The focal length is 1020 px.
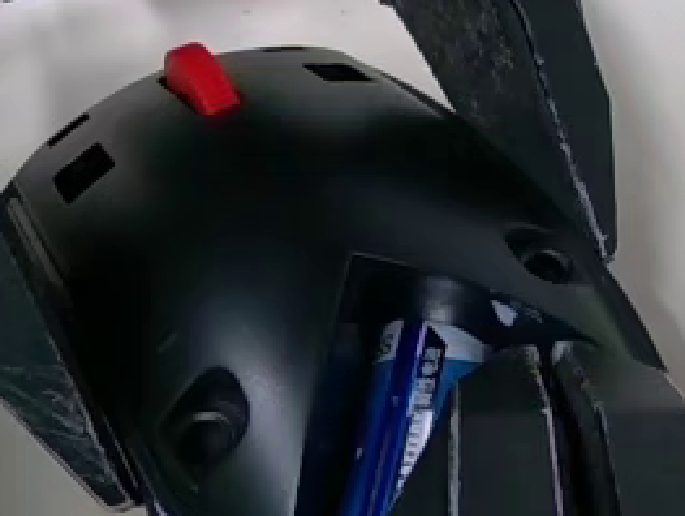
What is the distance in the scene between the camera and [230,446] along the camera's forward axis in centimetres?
9.7

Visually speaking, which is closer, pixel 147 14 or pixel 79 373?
pixel 79 373

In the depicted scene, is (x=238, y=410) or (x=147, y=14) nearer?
(x=238, y=410)

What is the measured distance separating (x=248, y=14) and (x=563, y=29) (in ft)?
0.227

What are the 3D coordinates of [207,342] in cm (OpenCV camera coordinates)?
(-1.3, 0.8, 10.3)

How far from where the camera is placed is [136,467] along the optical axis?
10.1 centimetres

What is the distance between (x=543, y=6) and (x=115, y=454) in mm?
68

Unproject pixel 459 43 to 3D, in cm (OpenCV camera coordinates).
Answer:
(1.5, -2.7, 13.0)

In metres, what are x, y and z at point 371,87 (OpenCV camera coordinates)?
(0.004, -0.020, 0.127)

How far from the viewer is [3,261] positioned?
0.100 metres

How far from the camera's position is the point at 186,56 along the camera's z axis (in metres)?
0.127

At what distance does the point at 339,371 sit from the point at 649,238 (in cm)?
5.6

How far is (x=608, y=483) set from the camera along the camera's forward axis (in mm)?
71

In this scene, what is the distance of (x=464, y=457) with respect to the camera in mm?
74

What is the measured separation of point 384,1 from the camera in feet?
0.471

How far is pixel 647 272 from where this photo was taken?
0.430 feet

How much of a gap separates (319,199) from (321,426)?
2.6 cm

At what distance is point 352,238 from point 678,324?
47mm

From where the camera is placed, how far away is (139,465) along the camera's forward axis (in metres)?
0.100
